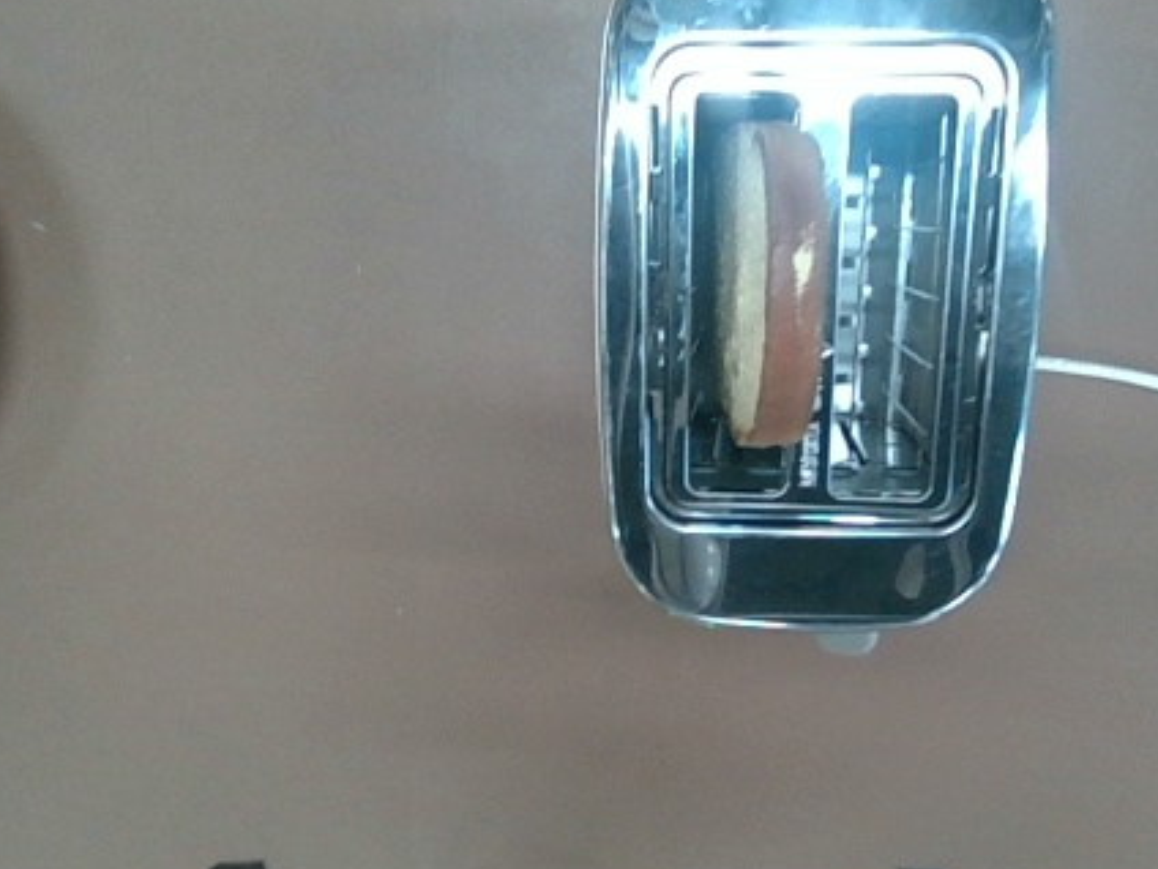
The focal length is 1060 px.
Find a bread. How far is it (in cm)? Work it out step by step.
Position in the image: (774, 225)
Opposite edges: (772, 124), (772, 444)
Apparent span = 444 - 124 = 320 px
Real span: about 9.9 cm
Depth = focal length * real span / apparent span = 1060 * 9.9 / 320 = 32.8 cm
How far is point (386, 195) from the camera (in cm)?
54.3
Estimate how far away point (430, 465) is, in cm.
58.0
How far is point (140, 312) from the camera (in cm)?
56.9
